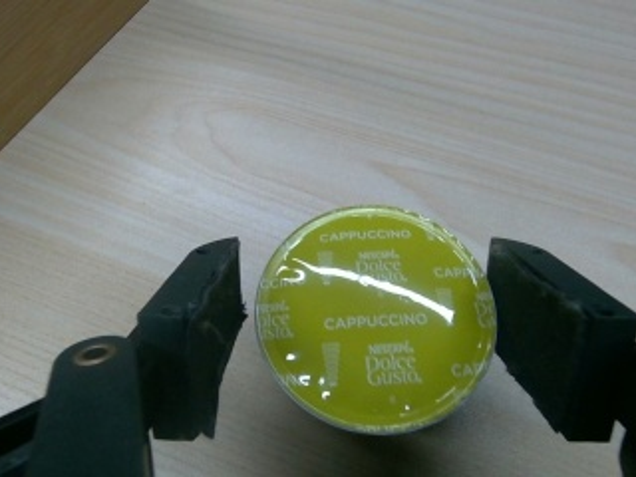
From where the picture was taken, point <571, 231> is about 14.1 cm away.
The distance from the camera to point <358, 249> is 8.4 cm.
The distance from the camera to point <344, 78> minus the distance to point <108, 318> comes out to 5.3 cm.
Straight-line distance, point <191, 106> to point <571, 231>: 15.0 cm.
The actual distance between point <114, 350> and point <358, 249> is close to 4.6 cm.
Judging by eye, point <191, 106> is 17.7 cm from the camera.
The image puts point <635, 24> at a depth of 19.7 cm.
